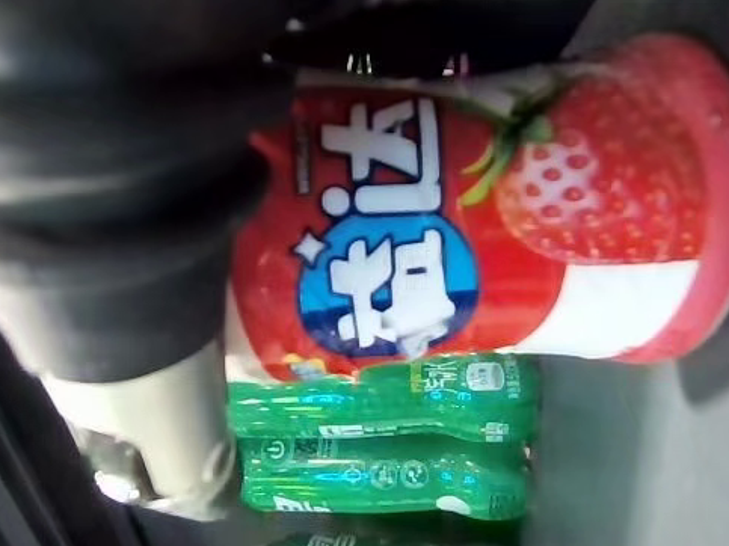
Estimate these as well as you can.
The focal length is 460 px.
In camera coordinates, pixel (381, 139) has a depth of 8 cm.
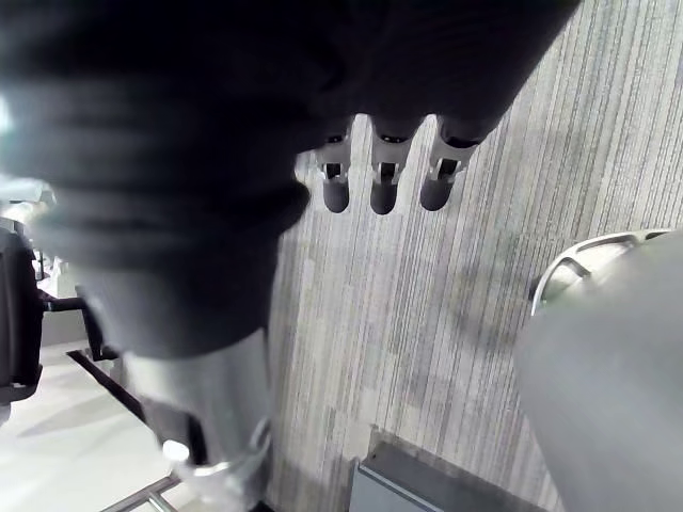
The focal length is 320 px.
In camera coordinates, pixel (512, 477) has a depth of 56 cm.
